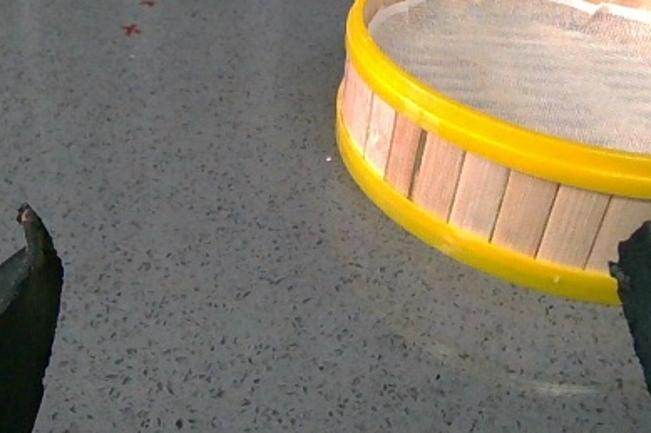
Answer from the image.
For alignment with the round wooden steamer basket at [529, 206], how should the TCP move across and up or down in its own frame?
87 mm to the right and 83 mm down.
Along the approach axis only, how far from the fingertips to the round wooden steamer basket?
122 mm.
